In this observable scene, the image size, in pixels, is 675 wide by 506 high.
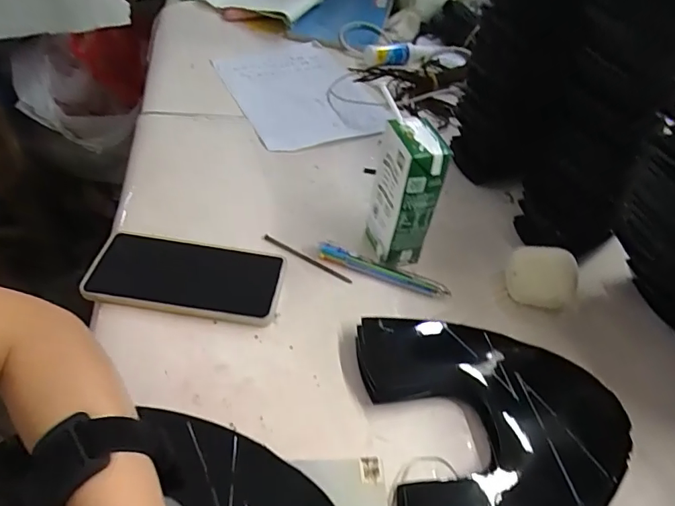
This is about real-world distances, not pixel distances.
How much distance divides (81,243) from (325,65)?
31.90 inches

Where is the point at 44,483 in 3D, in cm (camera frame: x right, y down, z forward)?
(-14.7, 11.5, 23.7)

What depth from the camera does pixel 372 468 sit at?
1.016 ft

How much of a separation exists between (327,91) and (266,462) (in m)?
0.538

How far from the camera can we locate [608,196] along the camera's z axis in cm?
42.4

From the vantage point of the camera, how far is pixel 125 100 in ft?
3.838

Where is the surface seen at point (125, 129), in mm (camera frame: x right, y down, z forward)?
(-460, -267, 1028)

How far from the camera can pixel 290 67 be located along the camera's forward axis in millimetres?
728

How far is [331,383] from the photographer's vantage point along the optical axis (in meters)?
0.375

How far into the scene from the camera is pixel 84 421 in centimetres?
25.0

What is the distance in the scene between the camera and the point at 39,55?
40.14 inches

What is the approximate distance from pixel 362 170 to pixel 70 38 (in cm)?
89.2

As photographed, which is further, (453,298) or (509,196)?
(509,196)

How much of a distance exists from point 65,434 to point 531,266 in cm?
38.1

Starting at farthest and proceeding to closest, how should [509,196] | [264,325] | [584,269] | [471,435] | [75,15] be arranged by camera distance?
1. [75,15]
2. [509,196]
3. [584,269]
4. [264,325]
5. [471,435]

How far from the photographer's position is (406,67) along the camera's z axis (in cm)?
74.5

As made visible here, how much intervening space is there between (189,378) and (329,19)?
27.50 inches

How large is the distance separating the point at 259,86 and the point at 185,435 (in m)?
0.536

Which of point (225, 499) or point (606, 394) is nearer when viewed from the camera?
point (225, 499)

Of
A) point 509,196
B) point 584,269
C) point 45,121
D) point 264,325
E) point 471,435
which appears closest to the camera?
point 471,435

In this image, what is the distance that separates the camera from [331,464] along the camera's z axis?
310mm

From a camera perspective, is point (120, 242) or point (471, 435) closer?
point (471, 435)

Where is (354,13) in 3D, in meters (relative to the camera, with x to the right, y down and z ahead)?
(0.030, -0.418, 0.829)
